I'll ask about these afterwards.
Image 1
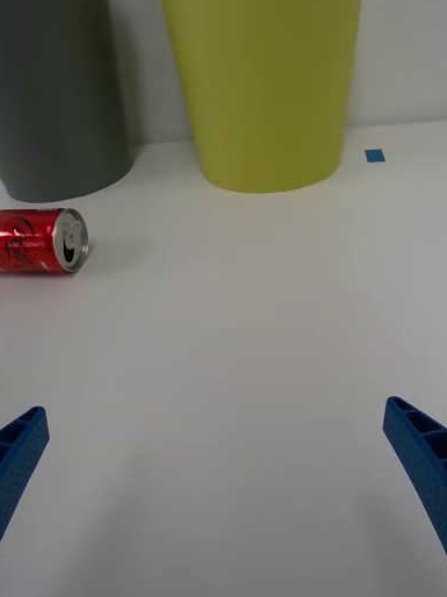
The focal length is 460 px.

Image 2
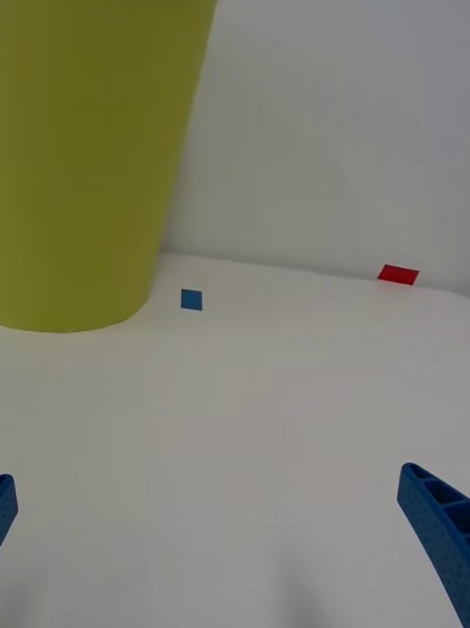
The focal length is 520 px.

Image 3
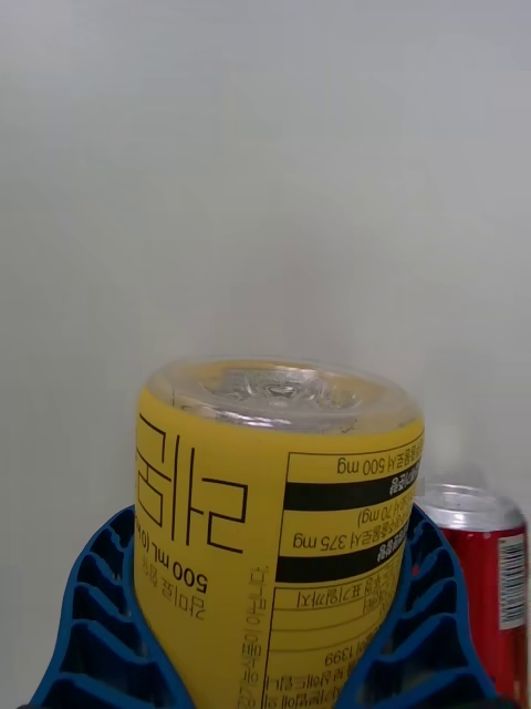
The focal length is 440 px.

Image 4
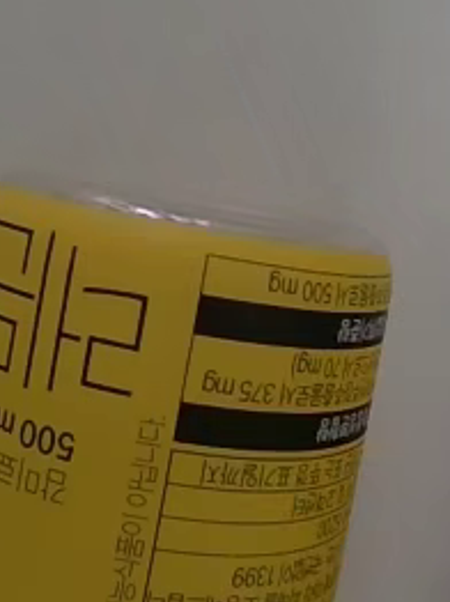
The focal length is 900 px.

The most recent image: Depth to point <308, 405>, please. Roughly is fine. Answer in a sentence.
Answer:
The distance between the camera and point <308, 405> comes out to 12 cm.
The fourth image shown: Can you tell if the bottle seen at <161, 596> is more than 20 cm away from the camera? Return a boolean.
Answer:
false
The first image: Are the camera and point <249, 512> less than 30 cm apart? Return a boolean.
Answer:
true
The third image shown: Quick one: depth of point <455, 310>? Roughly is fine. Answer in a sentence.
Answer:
The camera sees point <455, 310> at a depth of 21 cm.
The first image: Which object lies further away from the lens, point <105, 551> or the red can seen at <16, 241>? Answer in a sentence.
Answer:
Of point <105, 551> and the red can seen at <16, 241>, the one farther from the camera is the red can seen at <16, 241>.
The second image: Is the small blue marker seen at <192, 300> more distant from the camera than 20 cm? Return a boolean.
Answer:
true
